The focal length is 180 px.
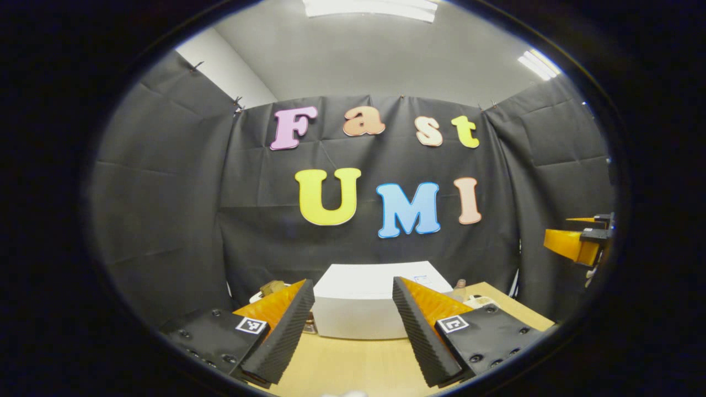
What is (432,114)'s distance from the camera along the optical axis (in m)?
1.081

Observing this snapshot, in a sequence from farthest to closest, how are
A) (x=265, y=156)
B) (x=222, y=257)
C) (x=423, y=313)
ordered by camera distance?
(x=265, y=156) → (x=222, y=257) → (x=423, y=313)

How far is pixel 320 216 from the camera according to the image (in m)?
0.931

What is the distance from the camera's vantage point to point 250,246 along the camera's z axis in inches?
33.55

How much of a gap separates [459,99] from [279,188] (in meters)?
2.533

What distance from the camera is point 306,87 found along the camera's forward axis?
6.712 ft

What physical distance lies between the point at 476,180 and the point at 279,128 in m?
1.399

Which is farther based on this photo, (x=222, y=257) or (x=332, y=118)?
(x=332, y=118)

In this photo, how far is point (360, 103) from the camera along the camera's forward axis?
3.599 feet

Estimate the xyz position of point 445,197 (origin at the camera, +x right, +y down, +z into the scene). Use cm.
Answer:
(57.7, -2.4, 98.0)

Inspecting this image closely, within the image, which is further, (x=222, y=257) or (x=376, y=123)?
(x=376, y=123)

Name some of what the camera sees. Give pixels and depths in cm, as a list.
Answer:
- microwave oven (364, 309): 44.5 cm

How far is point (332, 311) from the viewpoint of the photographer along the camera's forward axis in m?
0.455

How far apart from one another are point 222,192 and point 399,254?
1131 millimetres

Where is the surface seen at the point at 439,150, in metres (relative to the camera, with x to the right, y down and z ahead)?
(0.581, -0.386, 1.032)

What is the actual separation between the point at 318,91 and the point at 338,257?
2521 millimetres

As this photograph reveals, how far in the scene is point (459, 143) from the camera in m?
1.040

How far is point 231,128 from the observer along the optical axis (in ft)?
3.107
